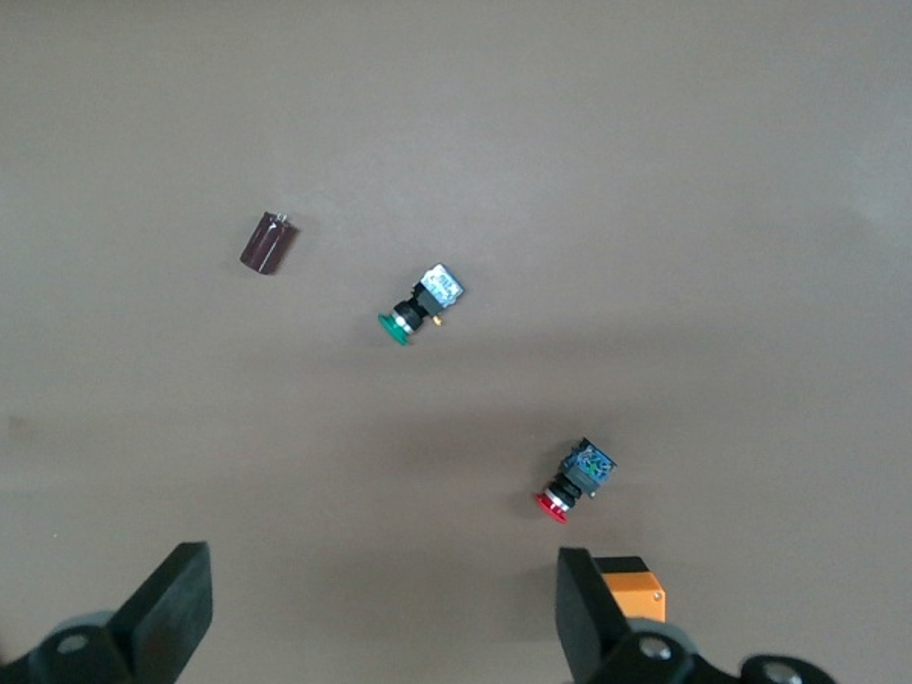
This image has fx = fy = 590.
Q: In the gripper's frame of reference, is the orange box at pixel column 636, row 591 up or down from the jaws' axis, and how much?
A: down: 0.203 metres
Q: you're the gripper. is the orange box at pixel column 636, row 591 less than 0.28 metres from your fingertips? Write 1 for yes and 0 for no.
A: 0
